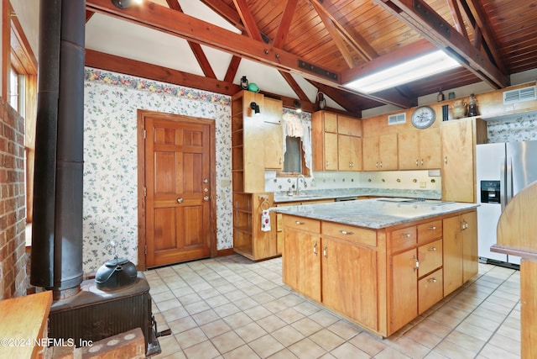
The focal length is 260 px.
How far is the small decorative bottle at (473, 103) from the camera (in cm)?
411.7
